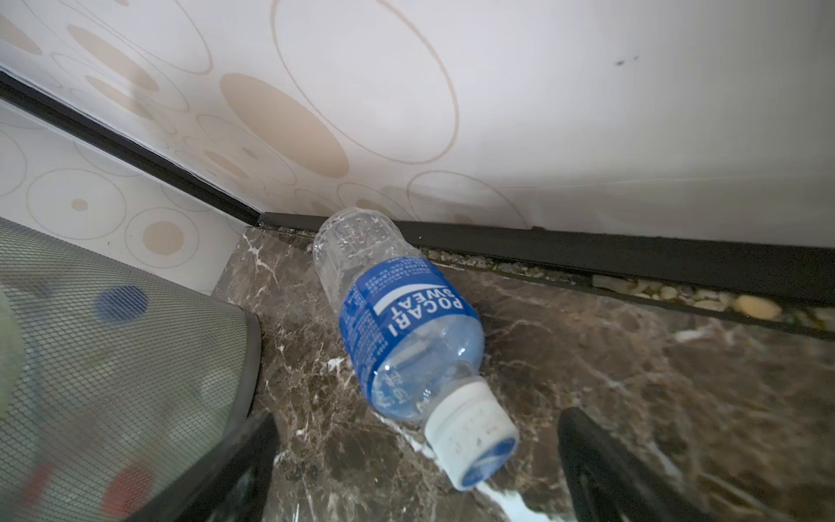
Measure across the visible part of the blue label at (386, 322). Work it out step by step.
Physical size ≈ 5.6 cm
Opposite edges: (348, 352), (444, 277)
Apparent size = sqrt((444 - 348)^2 + (352 - 277)^2) = 122 px
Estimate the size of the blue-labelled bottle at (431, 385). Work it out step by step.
Physical size ≈ 14.5 cm
Opposite edges: (365, 210), (470, 487)
Apparent size = sqrt((470 - 365)^2 + (487 - 210)^2) = 296 px
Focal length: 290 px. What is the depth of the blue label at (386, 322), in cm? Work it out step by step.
Distance from the camera = focal length * physical size / apparent size = 290 * 5.6 / 122 = 13.3 cm
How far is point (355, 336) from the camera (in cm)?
13.3
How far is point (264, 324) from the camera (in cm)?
34.8
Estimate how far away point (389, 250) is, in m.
0.161
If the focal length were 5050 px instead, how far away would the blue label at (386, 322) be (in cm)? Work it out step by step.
Distance from the camera = focal length * physical size / apparent size = 5050 * 5.6 / 122 = 231.8 cm
